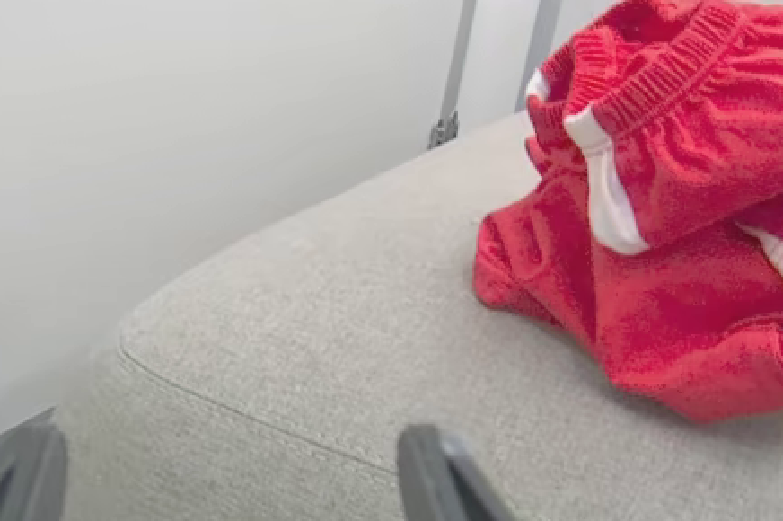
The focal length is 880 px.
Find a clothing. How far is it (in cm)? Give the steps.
Position in the image: (710, 202)
Endpoints: (690, 418), (748, 2)
Span in the image = √((748 − 690)² + (418 − 2)²) = 420 px
Real span ≈ 15.7 cm
Distance = focal length × real span ÷ span in the image = 880 × 15.7 ÷ 420 = 32.9 cm
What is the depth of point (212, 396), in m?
0.378
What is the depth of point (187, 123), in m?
0.871
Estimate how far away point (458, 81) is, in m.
1.506
